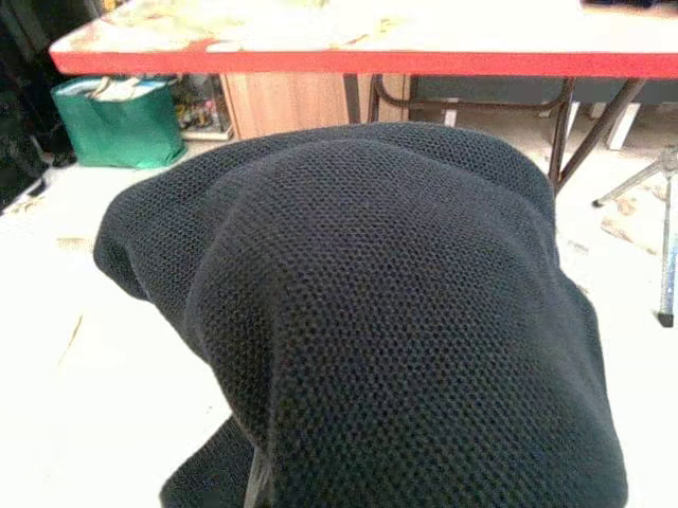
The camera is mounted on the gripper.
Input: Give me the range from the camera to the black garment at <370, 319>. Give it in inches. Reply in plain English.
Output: Looking through the camera, the black garment at <370, 319> is about 2.3 in away.
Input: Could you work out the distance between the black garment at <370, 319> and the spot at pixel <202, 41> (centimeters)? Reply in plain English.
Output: From the black garment at <370, 319> to the spot at pixel <202, 41> it is 38.4 cm.
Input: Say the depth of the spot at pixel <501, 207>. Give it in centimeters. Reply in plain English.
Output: The depth of the spot at pixel <501, 207> is 7.6 cm.
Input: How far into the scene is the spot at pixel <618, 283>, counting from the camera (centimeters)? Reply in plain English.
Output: The spot at pixel <618, 283> lies at roughly 115.7 cm from the camera.
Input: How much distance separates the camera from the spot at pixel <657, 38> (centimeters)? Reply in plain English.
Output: The z-distance from the camera to the spot at pixel <657, 38> is 31.0 cm.
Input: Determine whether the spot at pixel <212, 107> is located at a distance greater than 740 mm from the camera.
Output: Yes
